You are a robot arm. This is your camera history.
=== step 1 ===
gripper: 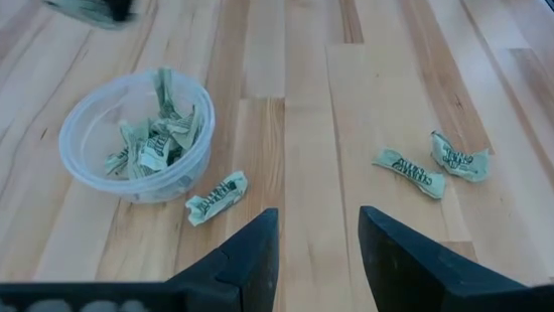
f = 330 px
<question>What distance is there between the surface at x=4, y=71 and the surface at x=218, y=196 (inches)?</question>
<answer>11.5 in.</answer>
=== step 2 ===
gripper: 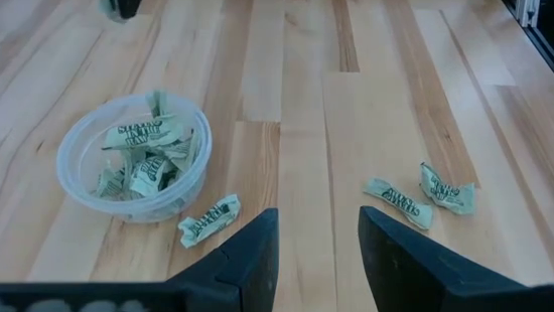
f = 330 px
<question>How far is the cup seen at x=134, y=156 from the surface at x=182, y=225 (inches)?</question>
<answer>2.5 in.</answer>
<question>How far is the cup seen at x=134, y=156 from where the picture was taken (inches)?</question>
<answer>9.9 in.</answer>
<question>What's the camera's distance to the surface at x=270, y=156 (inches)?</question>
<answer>11.7 in.</answer>
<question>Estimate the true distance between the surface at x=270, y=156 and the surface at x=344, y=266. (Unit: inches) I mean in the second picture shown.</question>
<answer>4.6 in.</answer>
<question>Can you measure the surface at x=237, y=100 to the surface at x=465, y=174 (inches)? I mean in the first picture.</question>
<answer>8.3 in.</answer>
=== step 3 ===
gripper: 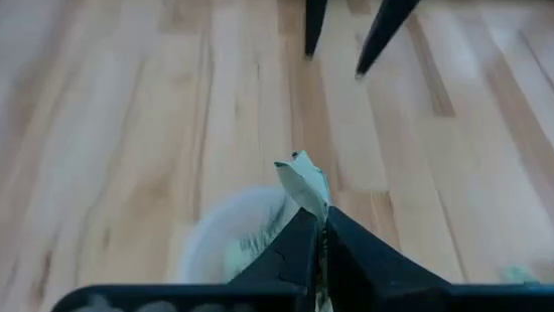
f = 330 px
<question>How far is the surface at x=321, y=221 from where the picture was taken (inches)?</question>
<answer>3.7 in.</answer>
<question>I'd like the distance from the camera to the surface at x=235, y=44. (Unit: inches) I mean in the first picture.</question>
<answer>14.4 in.</answer>
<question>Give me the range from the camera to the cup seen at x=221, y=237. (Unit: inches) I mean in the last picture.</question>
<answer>7.8 in.</answer>
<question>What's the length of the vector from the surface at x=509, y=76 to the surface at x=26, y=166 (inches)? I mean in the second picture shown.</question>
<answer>19.9 in.</answer>
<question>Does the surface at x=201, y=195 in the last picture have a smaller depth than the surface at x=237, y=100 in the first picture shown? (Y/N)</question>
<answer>Y.</answer>
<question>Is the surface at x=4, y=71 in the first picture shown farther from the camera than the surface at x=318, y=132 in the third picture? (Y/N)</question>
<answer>Y.</answer>
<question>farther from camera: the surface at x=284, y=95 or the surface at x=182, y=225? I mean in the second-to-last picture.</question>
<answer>The surface at x=284, y=95.</answer>
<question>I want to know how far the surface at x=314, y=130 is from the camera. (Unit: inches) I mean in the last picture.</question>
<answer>11.9 in.</answer>
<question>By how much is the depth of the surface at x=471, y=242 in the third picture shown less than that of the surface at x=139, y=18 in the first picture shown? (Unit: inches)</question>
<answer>6.1 in.</answer>
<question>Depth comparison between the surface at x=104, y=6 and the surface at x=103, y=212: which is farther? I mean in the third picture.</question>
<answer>The surface at x=104, y=6.</answer>
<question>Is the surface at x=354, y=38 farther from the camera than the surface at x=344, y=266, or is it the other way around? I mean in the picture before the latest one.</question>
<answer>The surface at x=354, y=38.</answer>
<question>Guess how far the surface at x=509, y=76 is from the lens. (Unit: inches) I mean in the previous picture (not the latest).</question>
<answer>14.5 in.</answer>
